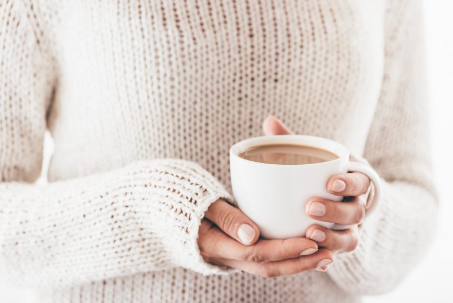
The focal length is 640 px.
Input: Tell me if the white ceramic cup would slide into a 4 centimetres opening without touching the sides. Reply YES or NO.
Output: NO
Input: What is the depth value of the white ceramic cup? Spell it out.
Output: fifty-two centimetres
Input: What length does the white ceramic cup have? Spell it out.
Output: twelve centimetres
